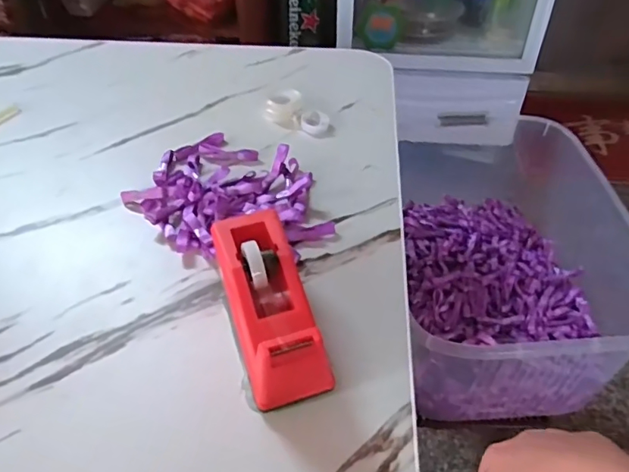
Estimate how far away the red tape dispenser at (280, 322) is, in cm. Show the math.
Endpoints: (242, 215), (297, 402)
Actual size ≈ 15.6 cm
Size in pixels = √((297 − 242)² + (402 − 215)²) = 195 px
Focal length ≈ 520 px
Depth = focal length × actual size ÷ size in pixels = 520 × 15.6 ÷ 195 = 41.6 cm
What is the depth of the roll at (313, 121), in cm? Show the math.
Endpoints: (300, 123), (330, 123)
Actual size ≈ 3.8 cm
Size in pixels = 330 − 300 = 30 px
Depth = focal length × actual size ÷ size in pixels = 520 × 3.8 ÷ 30 = 65.9 cm
